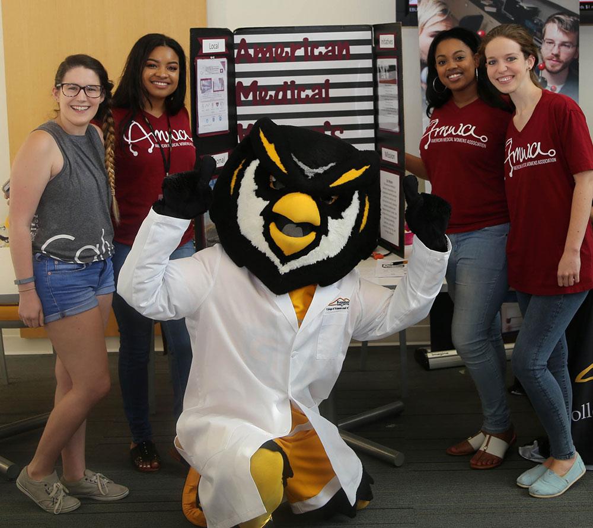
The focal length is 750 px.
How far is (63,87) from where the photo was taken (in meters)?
2.22

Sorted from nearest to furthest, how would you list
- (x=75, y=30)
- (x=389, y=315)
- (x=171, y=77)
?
(x=389, y=315) → (x=171, y=77) → (x=75, y=30)

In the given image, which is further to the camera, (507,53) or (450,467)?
(450,467)

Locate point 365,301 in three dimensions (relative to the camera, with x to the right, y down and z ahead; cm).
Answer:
(19, 11, 212)

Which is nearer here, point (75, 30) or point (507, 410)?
point (507, 410)

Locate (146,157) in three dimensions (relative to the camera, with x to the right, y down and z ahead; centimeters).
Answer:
(-50, -35, 250)

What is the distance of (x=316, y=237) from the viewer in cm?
196

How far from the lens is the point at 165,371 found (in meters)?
3.84

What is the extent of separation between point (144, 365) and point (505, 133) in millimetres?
1465

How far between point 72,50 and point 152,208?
7.82 feet

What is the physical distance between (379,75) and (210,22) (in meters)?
1.70

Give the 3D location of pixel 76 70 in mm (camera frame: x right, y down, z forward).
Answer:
(-653, -576, 2240)

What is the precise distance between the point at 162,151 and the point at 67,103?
393 mm

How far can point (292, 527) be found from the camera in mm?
2279

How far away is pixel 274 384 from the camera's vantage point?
203cm

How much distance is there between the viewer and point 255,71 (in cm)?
254

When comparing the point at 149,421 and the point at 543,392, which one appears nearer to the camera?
the point at 543,392

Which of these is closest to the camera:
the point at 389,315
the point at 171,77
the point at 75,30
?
the point at 389,315

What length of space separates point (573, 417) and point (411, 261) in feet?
3.20

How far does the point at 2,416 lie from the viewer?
3.26 metres

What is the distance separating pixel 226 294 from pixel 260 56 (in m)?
0.94

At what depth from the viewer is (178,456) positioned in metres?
2.72

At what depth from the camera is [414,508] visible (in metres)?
2.39
